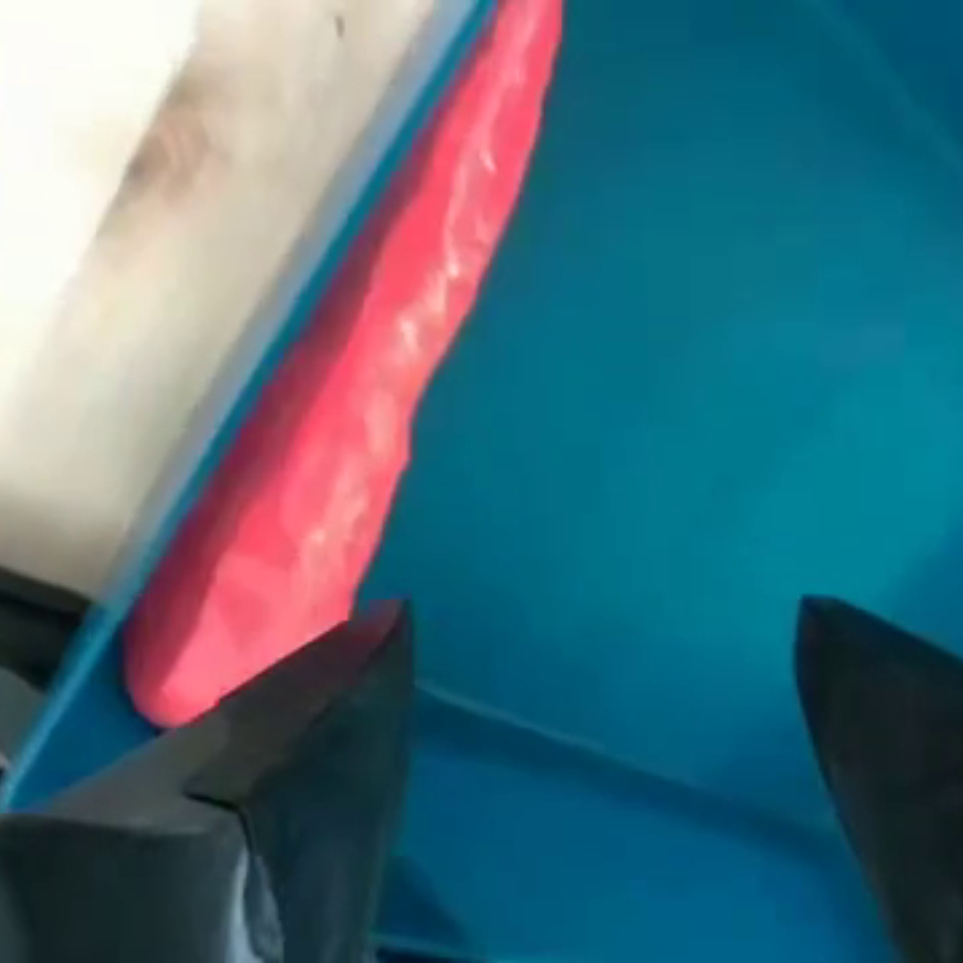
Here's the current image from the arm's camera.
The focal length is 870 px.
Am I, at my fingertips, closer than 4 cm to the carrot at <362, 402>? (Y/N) N
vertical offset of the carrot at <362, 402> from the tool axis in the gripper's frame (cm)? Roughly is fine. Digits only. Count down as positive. -2
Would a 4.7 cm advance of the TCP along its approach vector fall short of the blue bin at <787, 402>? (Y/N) Y
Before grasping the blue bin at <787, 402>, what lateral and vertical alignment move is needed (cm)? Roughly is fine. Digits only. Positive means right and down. 5, -1
